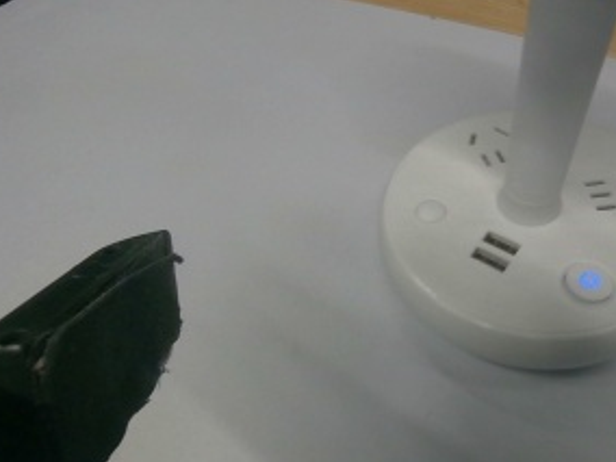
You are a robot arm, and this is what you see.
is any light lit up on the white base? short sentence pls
Yes, a button on it is glowing blue.
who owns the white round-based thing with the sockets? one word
Unknown
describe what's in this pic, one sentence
A white round base with power sockets, USB ports, a glowing blue button and an upright white pole sits on a pale surface, with a dark gripper finger at the lower left.
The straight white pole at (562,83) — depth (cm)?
12.6
